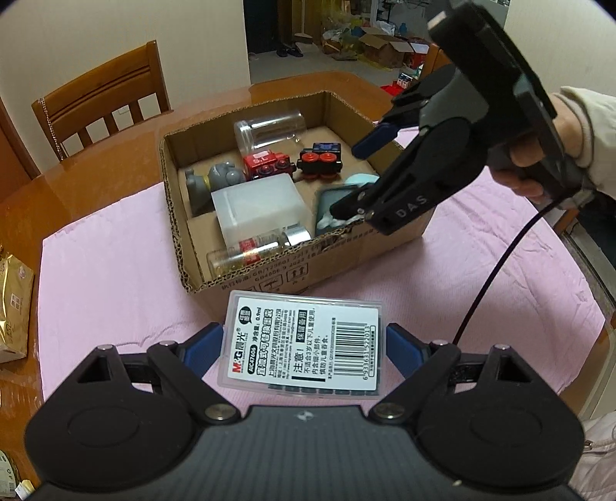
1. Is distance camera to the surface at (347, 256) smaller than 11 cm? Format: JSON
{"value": false}
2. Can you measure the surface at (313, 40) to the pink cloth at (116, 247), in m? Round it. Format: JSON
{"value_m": 3.77}
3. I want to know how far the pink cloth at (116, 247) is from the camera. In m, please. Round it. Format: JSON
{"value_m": 0.31}
